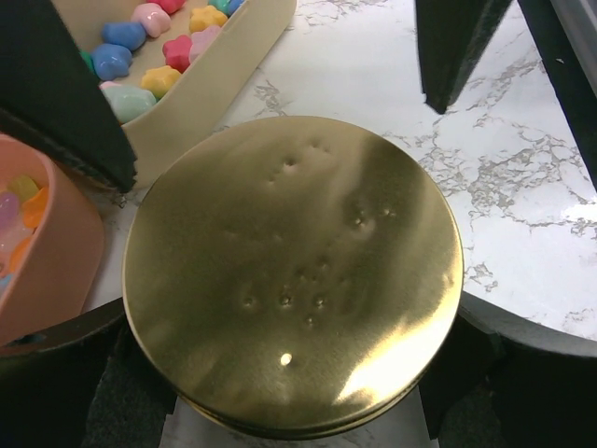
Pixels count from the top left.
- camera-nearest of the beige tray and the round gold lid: round gold lid
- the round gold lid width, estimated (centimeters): 7.7
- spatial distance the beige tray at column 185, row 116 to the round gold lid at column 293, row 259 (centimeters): 11.1
